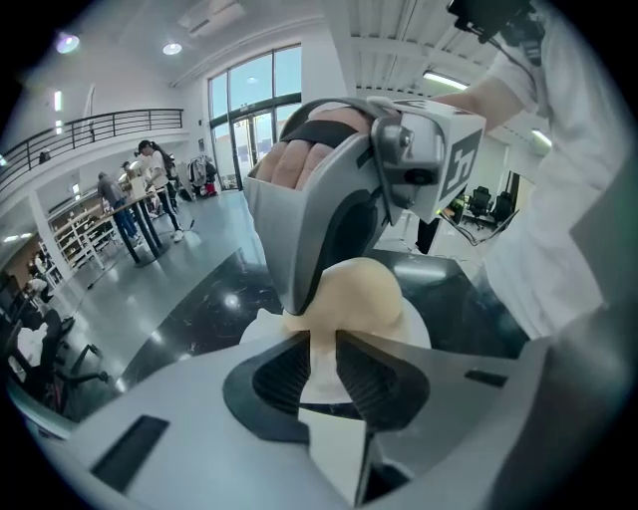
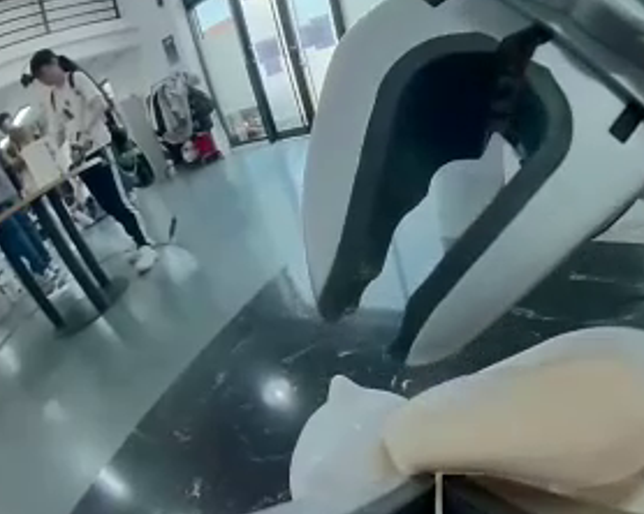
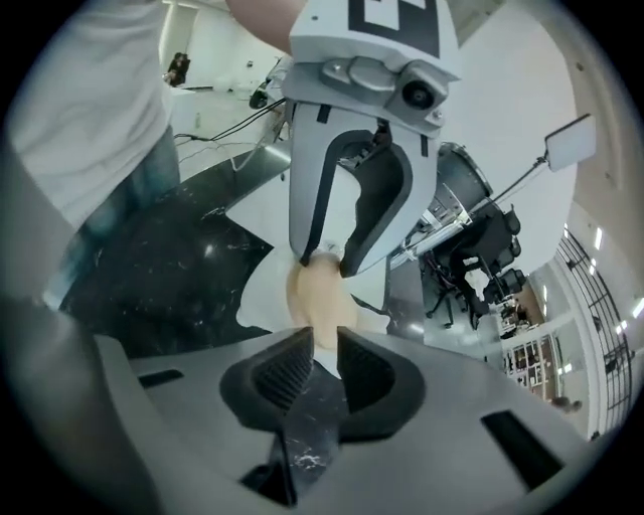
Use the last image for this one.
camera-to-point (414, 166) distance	0.1 m
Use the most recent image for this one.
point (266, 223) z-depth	0.2 m
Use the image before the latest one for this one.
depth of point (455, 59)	0.1 m
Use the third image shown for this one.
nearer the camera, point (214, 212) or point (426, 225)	point (214, 212)
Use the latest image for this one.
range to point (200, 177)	0.2 m
